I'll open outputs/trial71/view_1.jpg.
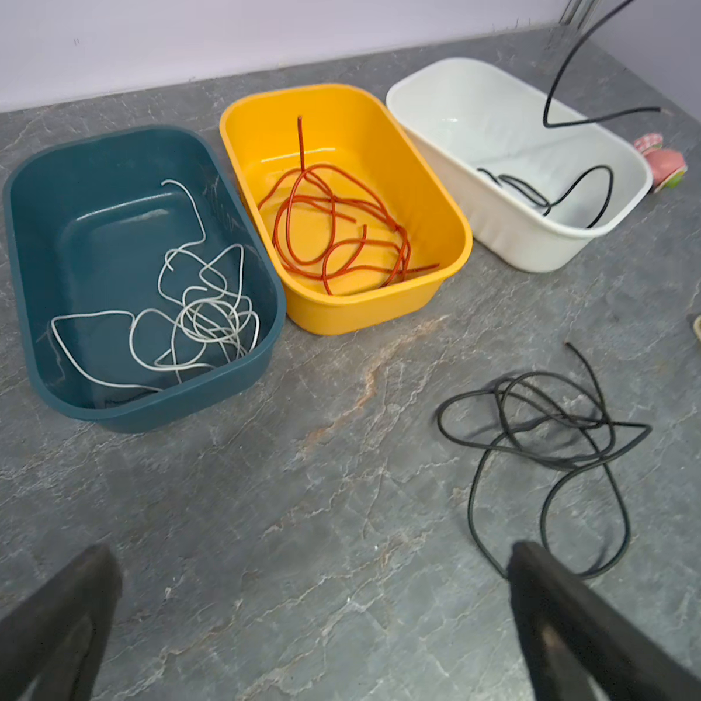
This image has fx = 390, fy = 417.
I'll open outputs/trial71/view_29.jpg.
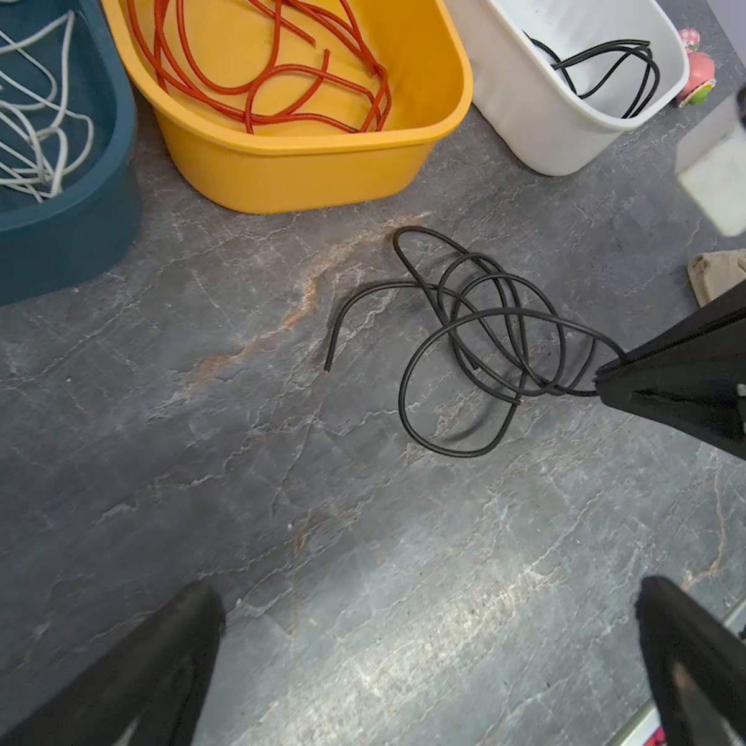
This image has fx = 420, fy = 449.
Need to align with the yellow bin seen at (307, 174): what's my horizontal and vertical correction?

Left by 2 inches, up by 3 inches.

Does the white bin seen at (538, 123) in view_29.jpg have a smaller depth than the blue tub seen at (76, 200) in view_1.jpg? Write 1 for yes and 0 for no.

1

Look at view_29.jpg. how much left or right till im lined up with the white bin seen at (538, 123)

Right by 3 inches.

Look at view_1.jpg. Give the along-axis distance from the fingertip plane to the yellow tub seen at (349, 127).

Roughly 16 inches.

